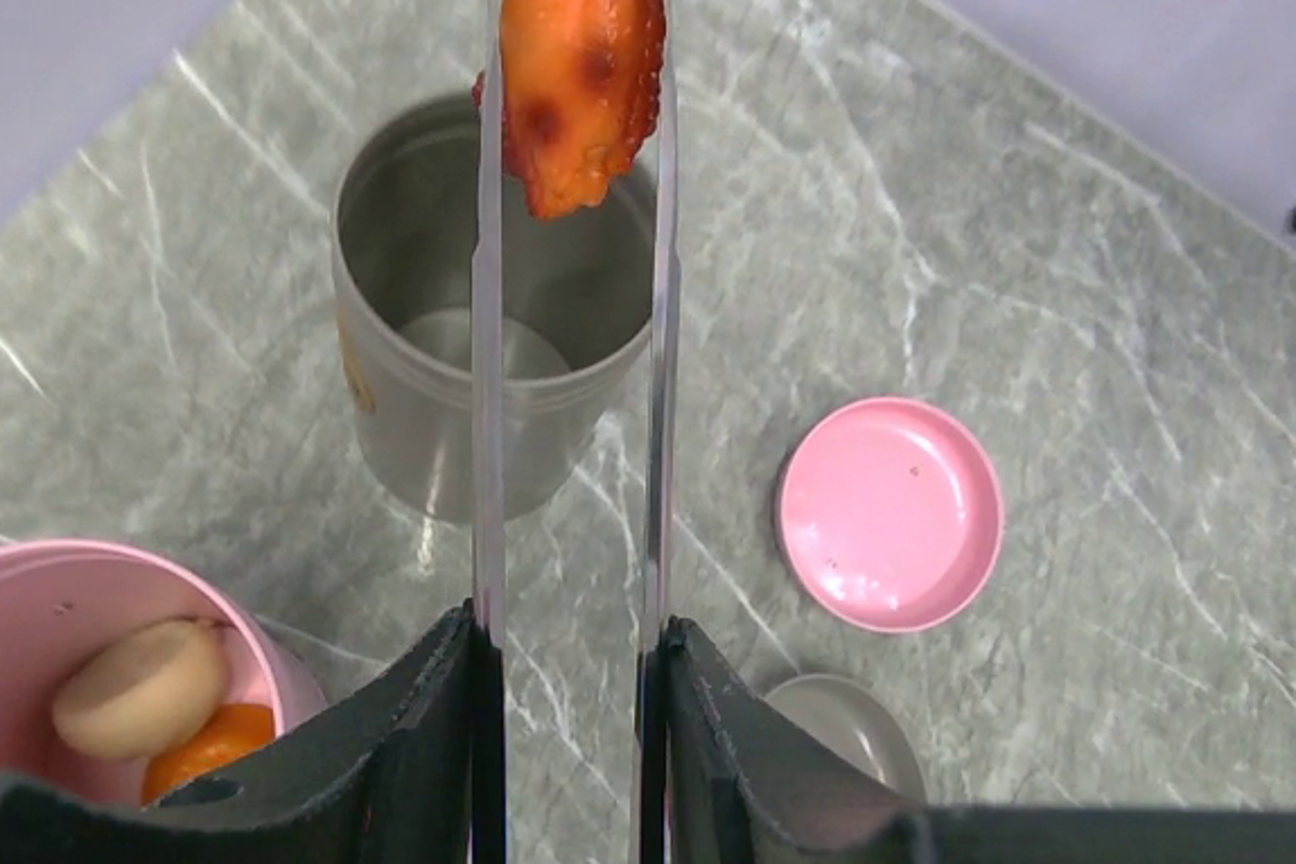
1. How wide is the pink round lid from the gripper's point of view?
4.4 inches
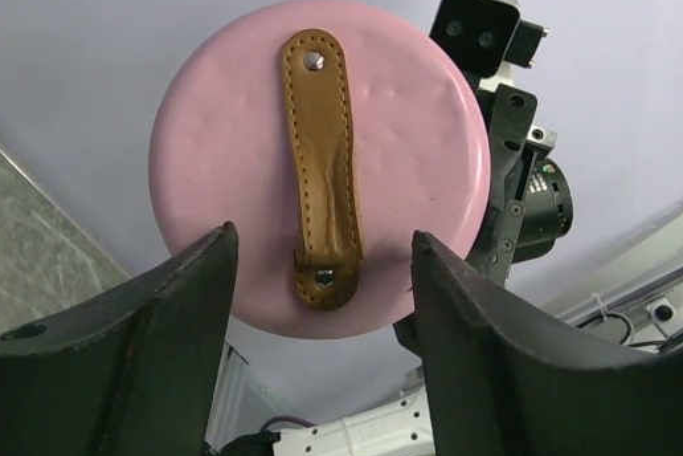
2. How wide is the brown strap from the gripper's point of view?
0.6 inches
